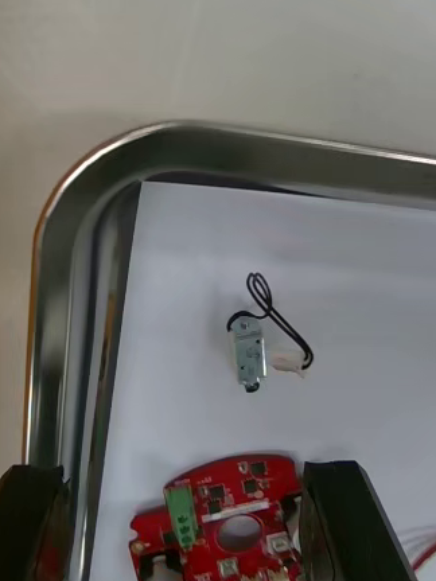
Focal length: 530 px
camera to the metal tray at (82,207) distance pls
0.130 metres
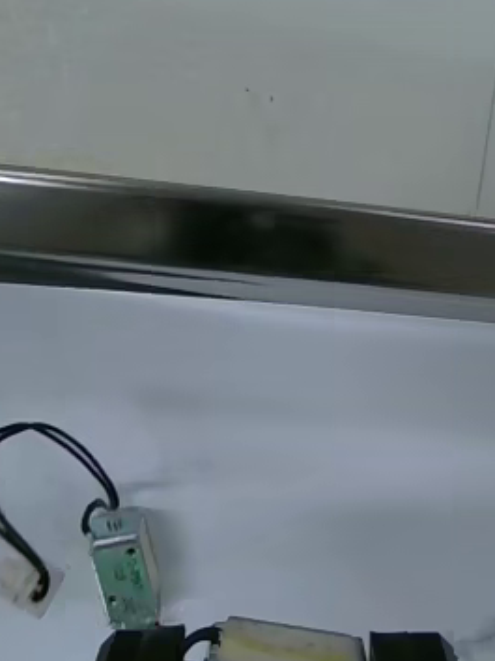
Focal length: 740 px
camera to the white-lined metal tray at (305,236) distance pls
0.109 metres
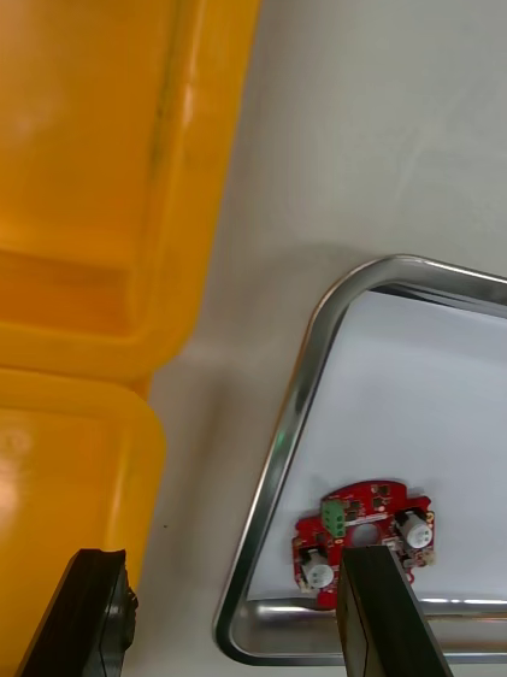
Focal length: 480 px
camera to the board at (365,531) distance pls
0.290 metres
